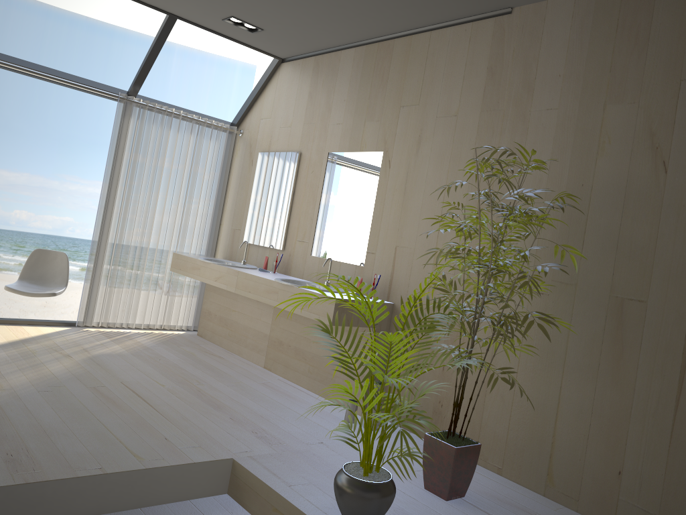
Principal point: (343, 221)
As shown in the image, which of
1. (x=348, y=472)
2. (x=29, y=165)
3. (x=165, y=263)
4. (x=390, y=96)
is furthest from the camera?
(x=29, y=165)

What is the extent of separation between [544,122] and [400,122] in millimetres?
1171

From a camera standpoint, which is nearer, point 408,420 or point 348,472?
point 408,420

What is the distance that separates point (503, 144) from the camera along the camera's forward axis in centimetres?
362

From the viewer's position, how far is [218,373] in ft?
14.6

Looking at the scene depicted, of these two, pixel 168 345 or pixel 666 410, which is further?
pixel 168 345

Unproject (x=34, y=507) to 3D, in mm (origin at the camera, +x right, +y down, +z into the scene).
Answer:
(-1203, 1115, 2313)

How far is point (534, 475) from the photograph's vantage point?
315 cm

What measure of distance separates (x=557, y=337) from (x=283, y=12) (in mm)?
2993

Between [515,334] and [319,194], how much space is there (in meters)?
2.13

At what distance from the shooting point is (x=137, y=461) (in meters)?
2.66

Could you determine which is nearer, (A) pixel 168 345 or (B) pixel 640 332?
(B) pixel 640 332

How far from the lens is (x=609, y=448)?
2883 mm

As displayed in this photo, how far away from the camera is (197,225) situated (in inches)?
229

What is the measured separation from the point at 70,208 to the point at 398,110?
12.3 meters

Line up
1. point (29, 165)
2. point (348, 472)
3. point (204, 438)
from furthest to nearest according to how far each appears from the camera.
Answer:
point (29, 165) → point (204, 438) → point (348, 472)

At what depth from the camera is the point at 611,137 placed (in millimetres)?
3111

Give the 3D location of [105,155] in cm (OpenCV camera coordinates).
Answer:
(-591, -164, 1477)

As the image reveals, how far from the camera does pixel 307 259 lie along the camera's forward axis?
4.90 metres

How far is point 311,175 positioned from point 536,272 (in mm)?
2289

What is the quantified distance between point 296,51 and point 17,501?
161 inches

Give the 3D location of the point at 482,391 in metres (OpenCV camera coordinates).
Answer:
(0.81, 0.99, 3.46)

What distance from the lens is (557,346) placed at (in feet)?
10.4
